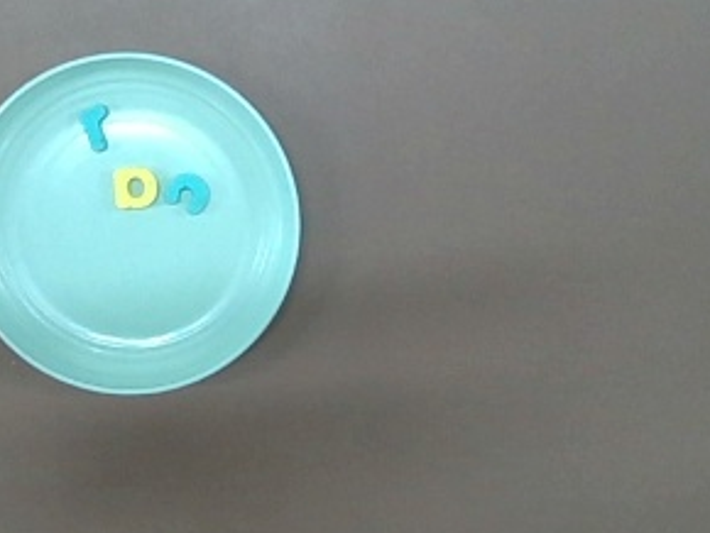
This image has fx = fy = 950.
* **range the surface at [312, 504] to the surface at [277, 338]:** 4 in
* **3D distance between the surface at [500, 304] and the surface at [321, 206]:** 5 in
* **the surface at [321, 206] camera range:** 22 in
